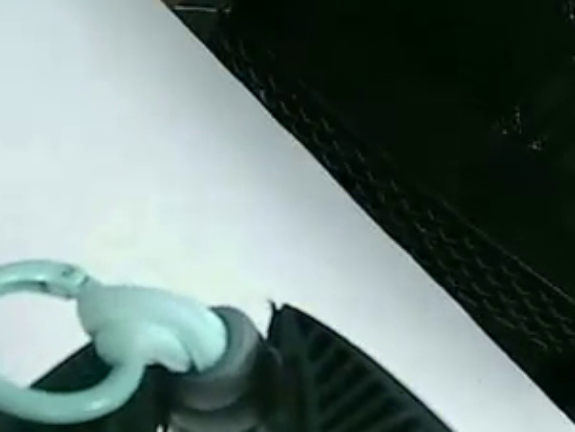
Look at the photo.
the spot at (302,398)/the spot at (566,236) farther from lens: the spot at (566,236)
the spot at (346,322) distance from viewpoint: 15 inches
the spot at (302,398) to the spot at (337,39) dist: 18 inches
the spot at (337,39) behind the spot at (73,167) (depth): 8 inches
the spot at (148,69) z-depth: 16 inches
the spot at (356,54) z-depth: 21 inches
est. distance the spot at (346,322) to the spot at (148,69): 6 inches
